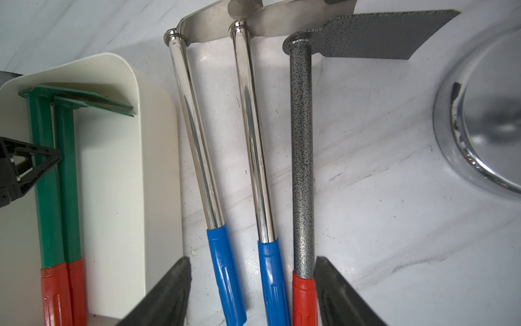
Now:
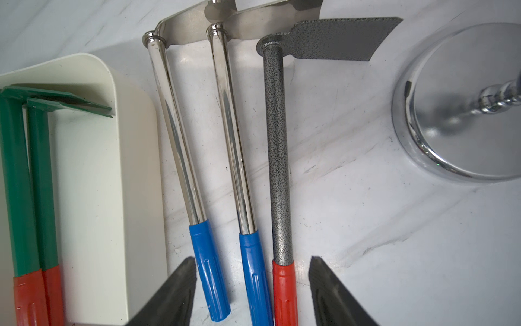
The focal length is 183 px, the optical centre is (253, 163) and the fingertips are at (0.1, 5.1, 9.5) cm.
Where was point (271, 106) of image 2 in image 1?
[298, 109]
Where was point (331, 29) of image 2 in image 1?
[369, 25]
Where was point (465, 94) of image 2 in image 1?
out of view
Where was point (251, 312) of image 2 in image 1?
[268, 322]
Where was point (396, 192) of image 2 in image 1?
[435, 207]
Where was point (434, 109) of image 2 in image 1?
[484, 113]
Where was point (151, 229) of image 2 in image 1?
[169, 231]
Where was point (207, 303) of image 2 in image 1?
[223, 308]
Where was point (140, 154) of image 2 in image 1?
[161, 155]
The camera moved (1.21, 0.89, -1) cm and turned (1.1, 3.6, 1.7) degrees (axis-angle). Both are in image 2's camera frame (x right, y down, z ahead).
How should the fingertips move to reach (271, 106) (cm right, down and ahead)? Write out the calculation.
Match in image 1: (298, 109)
Lens distortion: small
Corrected for the turn = (298, 109) rotated by (-1.1, -3.6, -1.7) degrees = (284, 112)
Parallax in x = 284 − 271 = 13 px
Pixels from centre = 284 − 253 = 31 px
Depth = (focal length × move right − pixels from centre × move ahead) / parallax = (183 × 1.21 − 31 × (-1)) / 13 = (221.43 − (-31)) / 13 = 252.43 / 13 = 19.4 cm
Right of the camera ≈ 1.9 cm
Down from the camera ≈ -5.6 cm
Offset = (right, down, depth) − fingertips = (1.9, -5.6, 19.4) − (0.1, 5.1, 9.5) = (1.8, -10.7, 9.9) cm
If I closed now, would that point be between the fingertips? no
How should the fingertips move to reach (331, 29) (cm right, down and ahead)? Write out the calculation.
Match in image 1: (369, 25)
Lens distortion: small, but non-square pixels can throw off triangulation
Estimated depth ≈ 17.1 cm
Right of the camera ≈ 7.3 cm
Down from the camera ≈ -11.7 cm
Offset = (right, down, depth) − fingertips = (7.3, -11.7, 17.1) − (0.1, 5.1, 9.5) = (7.2, -16.8, 7.6) cm
If I closed now, would that point be between the fingertips? no
